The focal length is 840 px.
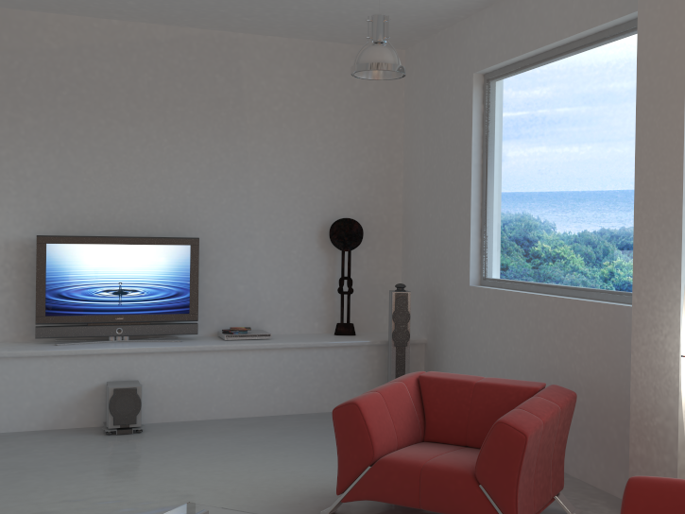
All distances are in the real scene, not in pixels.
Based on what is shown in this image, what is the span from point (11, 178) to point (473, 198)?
3961 millimetres

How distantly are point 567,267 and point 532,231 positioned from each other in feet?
1.79

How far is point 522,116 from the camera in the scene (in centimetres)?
653

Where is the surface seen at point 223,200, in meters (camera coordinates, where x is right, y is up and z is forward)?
(-1.11, 0.53, 7.90)

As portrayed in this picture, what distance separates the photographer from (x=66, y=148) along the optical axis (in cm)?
745

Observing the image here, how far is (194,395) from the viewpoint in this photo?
7264mm

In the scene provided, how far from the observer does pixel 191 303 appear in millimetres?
7588

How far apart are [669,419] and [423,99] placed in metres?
4.39

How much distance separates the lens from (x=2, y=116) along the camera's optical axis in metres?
7.27

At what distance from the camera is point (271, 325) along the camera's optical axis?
8078 mm

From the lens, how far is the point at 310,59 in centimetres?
813

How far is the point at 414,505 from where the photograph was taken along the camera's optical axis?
4.46 metres

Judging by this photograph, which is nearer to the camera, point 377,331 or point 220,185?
point 220,185

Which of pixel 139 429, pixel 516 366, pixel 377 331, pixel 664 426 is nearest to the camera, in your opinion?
pixel 664 426

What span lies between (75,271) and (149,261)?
62 cm

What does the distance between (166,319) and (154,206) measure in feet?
3.42

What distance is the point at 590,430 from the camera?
545 centimetres

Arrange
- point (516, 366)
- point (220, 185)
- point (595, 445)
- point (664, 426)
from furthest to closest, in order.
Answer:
point (220, 185), point (516, 366), point (595, 445), point (664, 426)

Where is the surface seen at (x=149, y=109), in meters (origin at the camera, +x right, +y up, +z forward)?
(-1.74, 1.34, 7.66)

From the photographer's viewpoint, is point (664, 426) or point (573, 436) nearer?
point (664, 426)

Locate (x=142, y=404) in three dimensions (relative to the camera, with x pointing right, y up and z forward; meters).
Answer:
(-1.68, -1.24, 7.13)

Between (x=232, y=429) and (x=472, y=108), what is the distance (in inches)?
132

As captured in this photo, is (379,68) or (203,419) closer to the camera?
(379,68)
